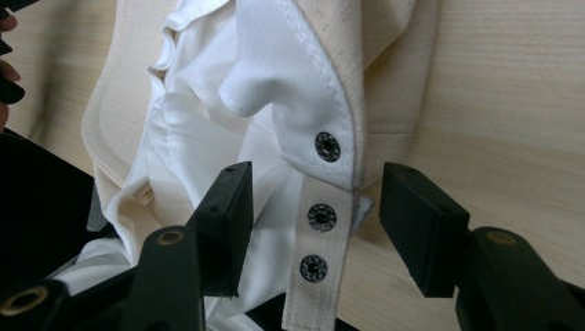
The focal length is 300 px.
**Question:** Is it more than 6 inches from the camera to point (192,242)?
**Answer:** nope

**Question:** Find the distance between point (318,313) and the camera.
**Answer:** Seen from the camera, point (318,313) lies at a depth of 4 inches.

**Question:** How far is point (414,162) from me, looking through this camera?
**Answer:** In this image, the depth of point (414,162) is roughly 5 inches.

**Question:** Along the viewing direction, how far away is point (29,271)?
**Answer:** Looking through the camera, point (29,271) is about 17 inches away.

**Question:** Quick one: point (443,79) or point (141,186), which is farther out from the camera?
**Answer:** Of point (141,186) and point (443,79), the camera is farther from point (141,186).

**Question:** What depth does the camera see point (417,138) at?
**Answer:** Point (417,138) has a depth from the camera of 5 inches.

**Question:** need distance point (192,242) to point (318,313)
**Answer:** The segment joining point (192,242) and point (318,313) has a length of 2 inches.

